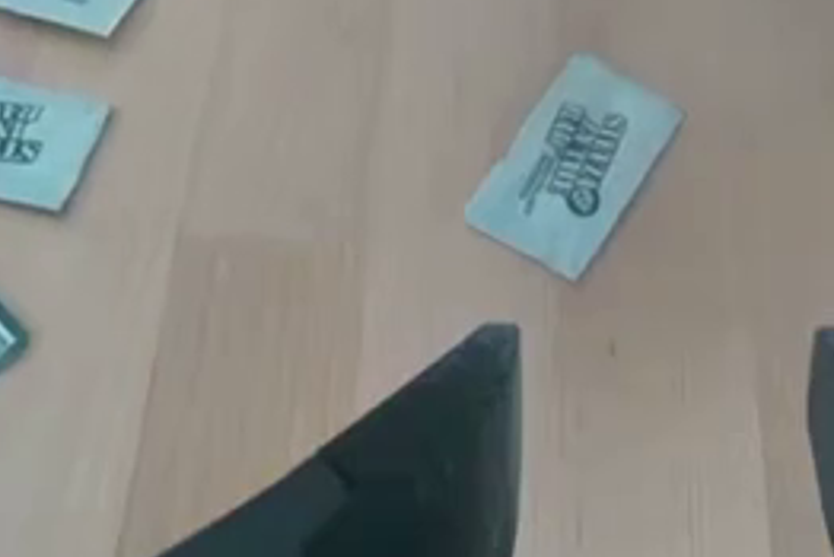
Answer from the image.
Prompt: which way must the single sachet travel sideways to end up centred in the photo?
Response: Left

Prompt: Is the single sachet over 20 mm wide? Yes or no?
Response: Yes

